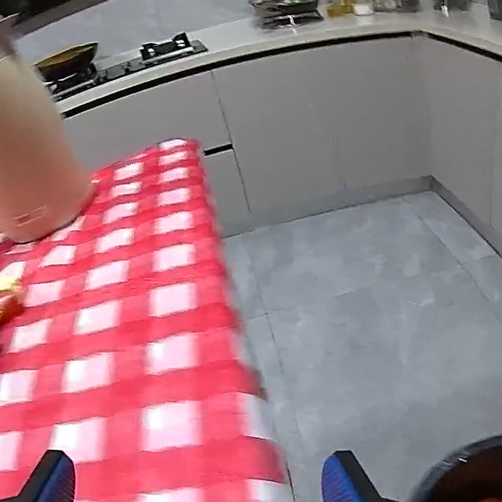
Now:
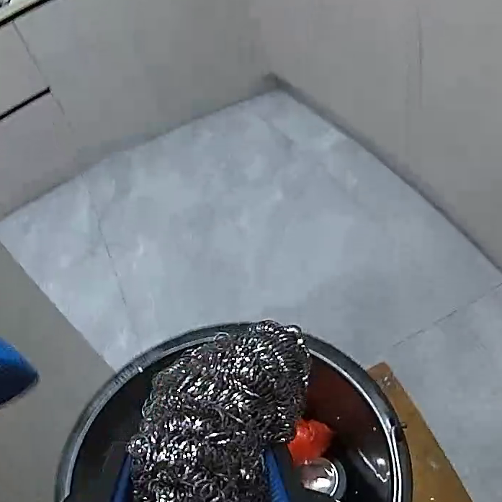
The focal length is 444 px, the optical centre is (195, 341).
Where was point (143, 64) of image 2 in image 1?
[321, 142]
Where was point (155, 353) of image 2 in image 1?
[470, 445]
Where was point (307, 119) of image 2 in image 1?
[458, 227]
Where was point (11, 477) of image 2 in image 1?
out of view
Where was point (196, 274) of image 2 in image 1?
[354, 358]
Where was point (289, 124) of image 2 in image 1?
[443, 228]
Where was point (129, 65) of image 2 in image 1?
[308, 140]
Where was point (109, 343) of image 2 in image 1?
hidden
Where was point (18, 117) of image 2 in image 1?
hidden
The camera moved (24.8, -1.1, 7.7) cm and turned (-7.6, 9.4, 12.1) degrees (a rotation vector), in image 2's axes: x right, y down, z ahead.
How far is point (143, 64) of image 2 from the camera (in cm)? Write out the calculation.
In image 1: (321, 142)
Lens distortion: too large to triangulate
Estimated depth ≈ 144.9 cm
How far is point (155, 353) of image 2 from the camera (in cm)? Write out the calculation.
In image 1: (470, 445)
Lens distortion: too large to triangulate
Estimated depth ≈ 33.7 cm
